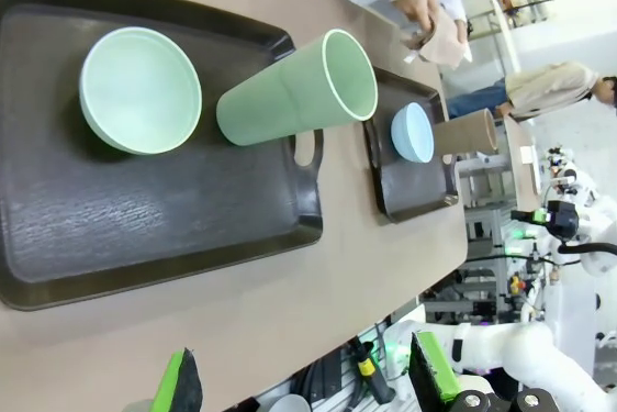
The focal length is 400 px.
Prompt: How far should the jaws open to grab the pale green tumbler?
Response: Around 7.5cm

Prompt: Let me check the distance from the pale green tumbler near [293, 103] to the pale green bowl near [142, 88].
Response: Around 14.6cm

